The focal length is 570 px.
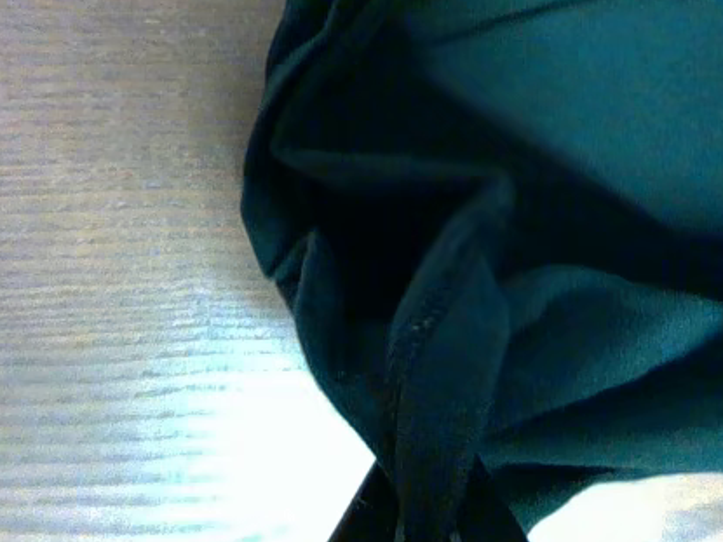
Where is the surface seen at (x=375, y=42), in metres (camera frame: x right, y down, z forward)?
(0.005, -0.072, 0.179)

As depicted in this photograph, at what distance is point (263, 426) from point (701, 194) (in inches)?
6.64

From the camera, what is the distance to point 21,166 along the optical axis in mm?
180

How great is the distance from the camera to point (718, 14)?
0.178 metres

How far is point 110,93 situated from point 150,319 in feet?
0.232

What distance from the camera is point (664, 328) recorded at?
17.9cm

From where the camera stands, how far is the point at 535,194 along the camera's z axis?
0.184 m

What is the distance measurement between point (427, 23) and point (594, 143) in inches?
2.66

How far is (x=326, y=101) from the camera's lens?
0.180 meters

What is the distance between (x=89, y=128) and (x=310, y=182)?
6.9cm

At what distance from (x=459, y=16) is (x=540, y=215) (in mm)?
69

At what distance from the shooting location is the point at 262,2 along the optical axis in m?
0.179

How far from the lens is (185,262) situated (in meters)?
0.185

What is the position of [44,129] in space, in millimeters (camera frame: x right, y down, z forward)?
(-95, -43, 180)

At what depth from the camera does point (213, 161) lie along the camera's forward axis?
0.182m

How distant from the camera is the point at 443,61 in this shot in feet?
0.591

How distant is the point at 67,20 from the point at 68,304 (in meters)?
0.086

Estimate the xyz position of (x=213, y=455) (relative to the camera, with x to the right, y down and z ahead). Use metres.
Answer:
(-0.048, 0.060, 0.190)
